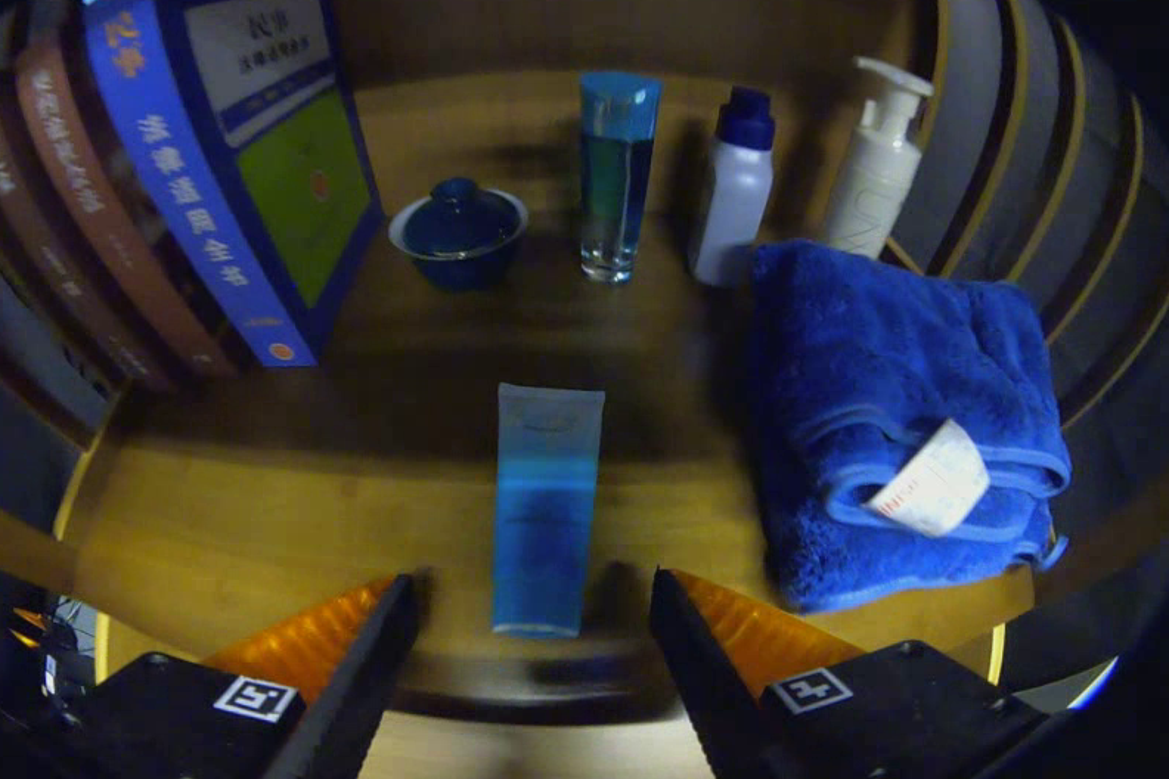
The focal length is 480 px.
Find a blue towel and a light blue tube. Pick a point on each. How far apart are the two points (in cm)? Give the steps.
Blue towel: at (893, 350), depth ≈ 14.0 cm
Light blue tube: at (545, 416), depth ≈ 20.9 cm
Gap in the image plane ≈ 13.0 cm
Depth gap = 20.9 - 14.0 = 6.9 cm
Distance = √(gap in the image plane² + depth gap²) = √(13.0² + 6.9²) = 14.7 cm
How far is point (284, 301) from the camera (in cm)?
21.3
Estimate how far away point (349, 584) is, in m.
0.170
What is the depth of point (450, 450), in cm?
21.0
